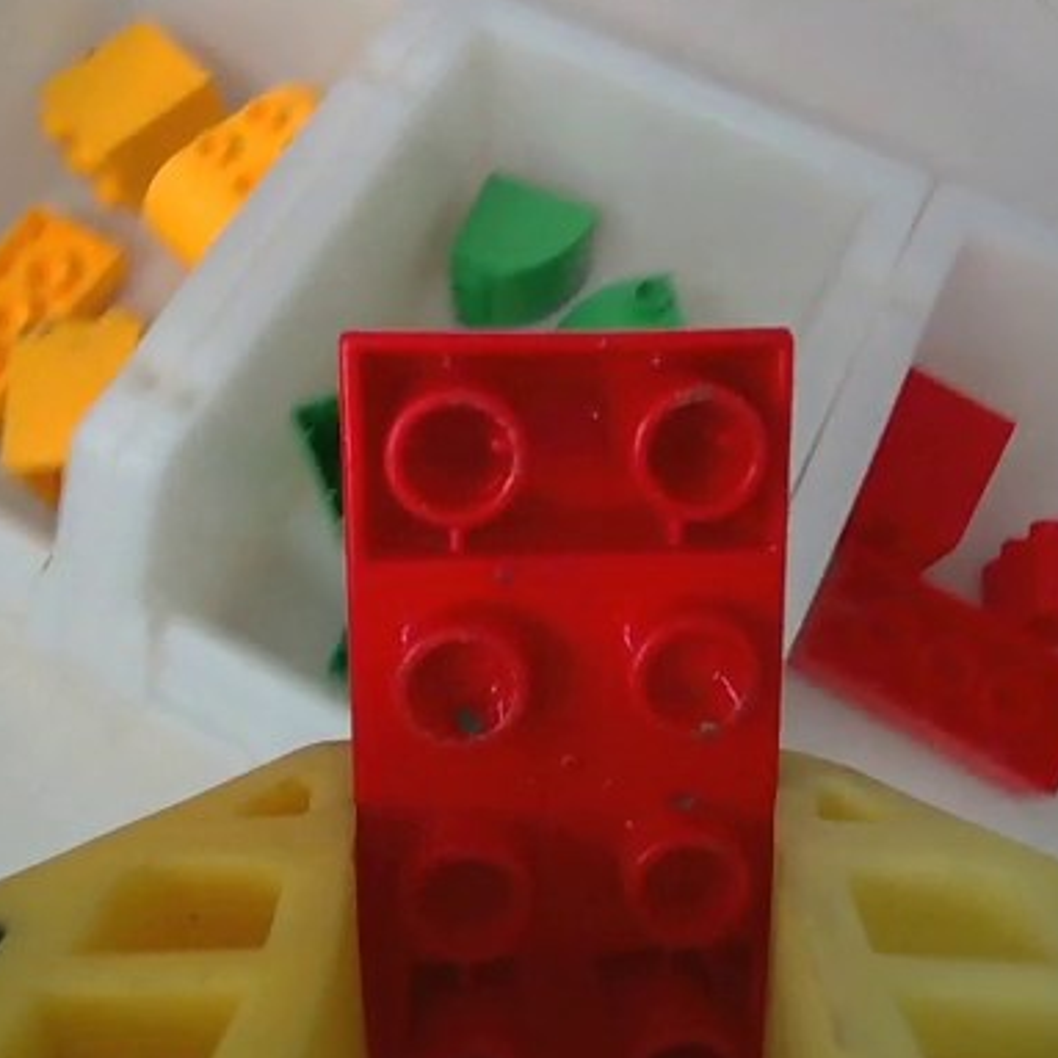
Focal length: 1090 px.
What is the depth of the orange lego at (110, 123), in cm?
30.8
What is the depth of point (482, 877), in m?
0.074
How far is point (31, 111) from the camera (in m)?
0.305
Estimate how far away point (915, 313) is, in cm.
22.8
